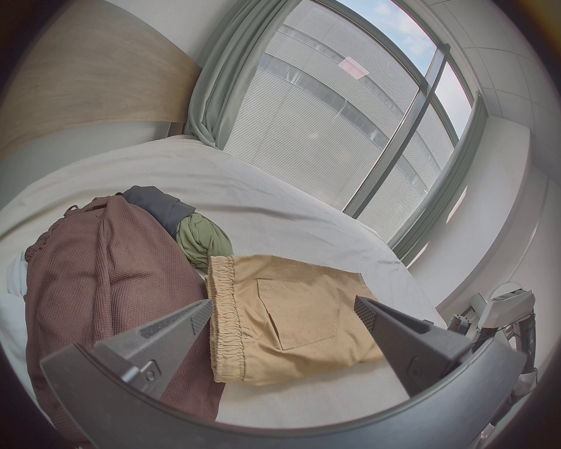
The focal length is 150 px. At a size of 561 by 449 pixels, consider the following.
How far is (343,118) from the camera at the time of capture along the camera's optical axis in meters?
1.026

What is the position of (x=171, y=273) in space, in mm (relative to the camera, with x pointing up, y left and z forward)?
(-66, 148, 172)

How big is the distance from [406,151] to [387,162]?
26.2 centimetres

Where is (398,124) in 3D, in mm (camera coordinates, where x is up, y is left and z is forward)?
(962, -1130, 1046)

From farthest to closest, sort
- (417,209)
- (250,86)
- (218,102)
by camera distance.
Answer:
(417,209), (250,86), (218,102)

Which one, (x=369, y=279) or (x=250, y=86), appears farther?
(x=250, y=86)

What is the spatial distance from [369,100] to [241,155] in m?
1.193

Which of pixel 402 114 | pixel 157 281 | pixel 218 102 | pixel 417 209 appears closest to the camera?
pixel 157 281

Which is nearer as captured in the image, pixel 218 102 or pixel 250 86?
pixel 218 102

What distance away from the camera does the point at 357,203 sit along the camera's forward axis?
53.71 inches

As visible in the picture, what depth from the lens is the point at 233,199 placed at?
18.64 inches

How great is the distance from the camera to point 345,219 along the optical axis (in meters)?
1.168

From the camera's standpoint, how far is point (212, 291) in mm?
159

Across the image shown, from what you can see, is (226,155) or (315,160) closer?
(226,155)

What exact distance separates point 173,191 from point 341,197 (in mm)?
1387

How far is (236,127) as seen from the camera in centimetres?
100.2

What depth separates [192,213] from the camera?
0.274 m

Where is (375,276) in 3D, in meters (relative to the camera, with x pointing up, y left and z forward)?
(-0.221, -0.406, 0.559)

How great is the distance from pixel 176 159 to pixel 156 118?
343 mm

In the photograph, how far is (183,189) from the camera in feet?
1.235

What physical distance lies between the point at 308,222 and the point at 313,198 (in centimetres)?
59.0

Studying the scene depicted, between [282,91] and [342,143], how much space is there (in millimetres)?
639

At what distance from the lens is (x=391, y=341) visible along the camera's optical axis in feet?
0.164
